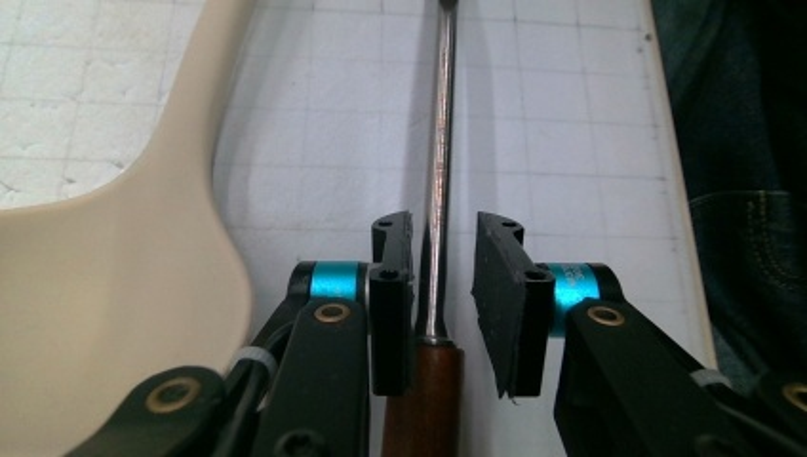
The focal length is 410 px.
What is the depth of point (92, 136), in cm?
12.6
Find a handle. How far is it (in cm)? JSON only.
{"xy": [421, 421], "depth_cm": 7.9}
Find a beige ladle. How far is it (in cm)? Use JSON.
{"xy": [126, 290], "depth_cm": 11.6}
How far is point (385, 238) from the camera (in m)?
0.088
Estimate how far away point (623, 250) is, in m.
0.130
